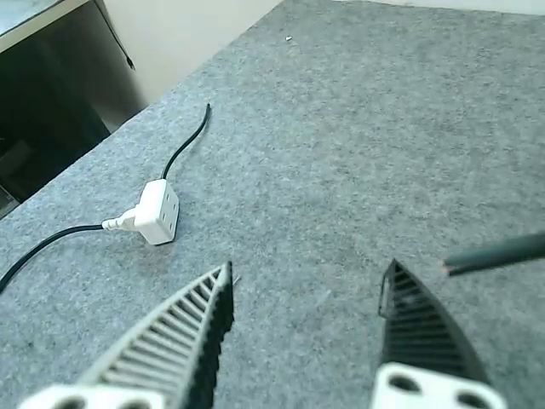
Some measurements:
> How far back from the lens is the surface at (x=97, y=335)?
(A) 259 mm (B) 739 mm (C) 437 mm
A
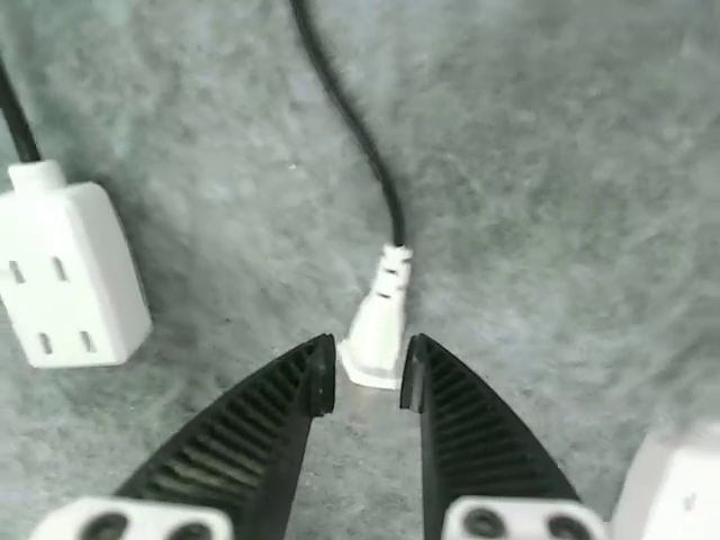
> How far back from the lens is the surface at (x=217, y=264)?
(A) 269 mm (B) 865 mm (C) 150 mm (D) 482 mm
C
